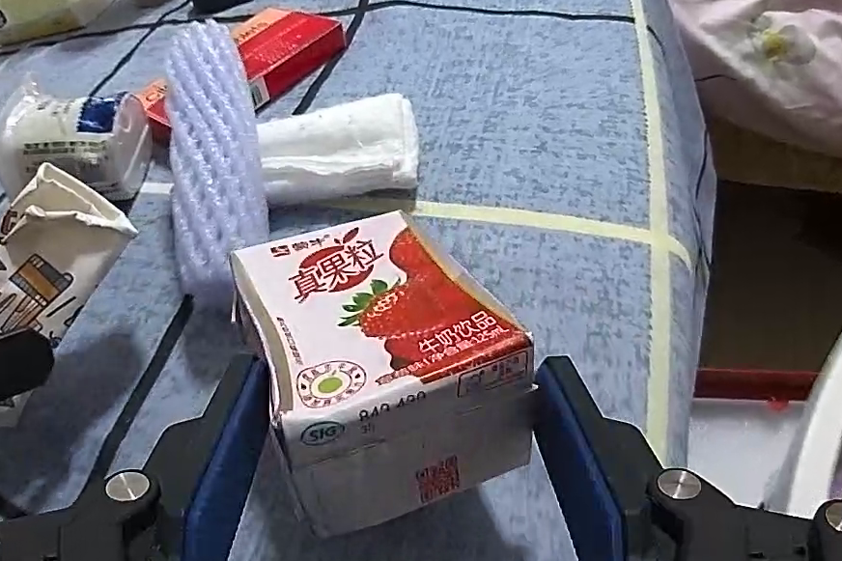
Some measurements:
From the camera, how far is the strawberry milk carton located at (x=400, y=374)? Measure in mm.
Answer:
I'd estimate 105 mm.
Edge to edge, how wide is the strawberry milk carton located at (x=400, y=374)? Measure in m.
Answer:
My estimate is 0.047 m.
